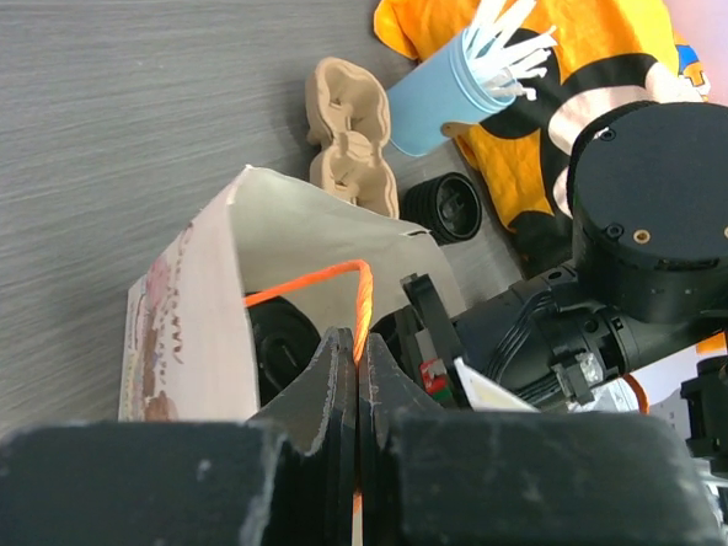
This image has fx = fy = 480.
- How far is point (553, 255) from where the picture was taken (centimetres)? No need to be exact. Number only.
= 73
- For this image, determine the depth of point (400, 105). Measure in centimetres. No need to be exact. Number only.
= 65
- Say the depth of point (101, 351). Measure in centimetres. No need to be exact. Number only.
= 40
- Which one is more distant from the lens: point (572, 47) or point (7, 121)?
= point (572, 47)
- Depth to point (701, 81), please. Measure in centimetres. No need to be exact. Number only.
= 64
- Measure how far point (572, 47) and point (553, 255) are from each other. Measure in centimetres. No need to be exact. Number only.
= 29
